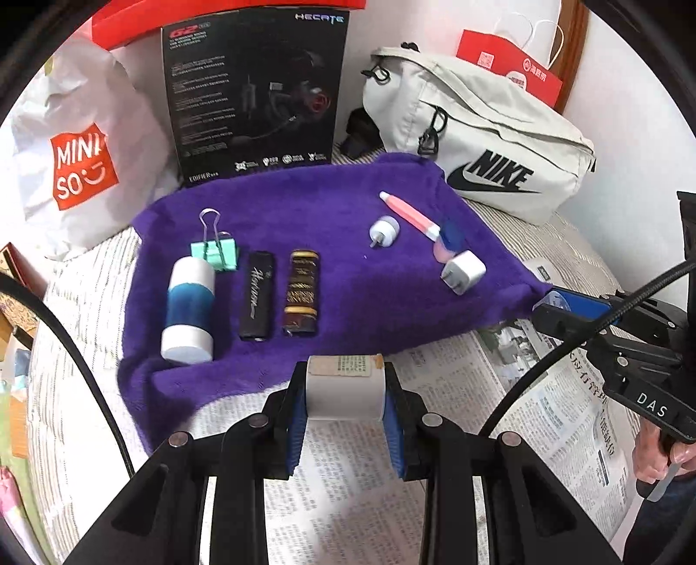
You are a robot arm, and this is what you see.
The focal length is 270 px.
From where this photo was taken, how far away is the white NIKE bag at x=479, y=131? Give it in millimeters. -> 254 millimeters.
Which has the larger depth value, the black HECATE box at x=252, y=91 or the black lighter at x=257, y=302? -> The black HECATE box.
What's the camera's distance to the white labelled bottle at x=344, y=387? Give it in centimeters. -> 10.0 centimeters.
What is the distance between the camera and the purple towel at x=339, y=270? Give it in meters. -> 0.228 meters.
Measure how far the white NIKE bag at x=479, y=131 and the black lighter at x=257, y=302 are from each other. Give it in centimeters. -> 32.6 centimeters.
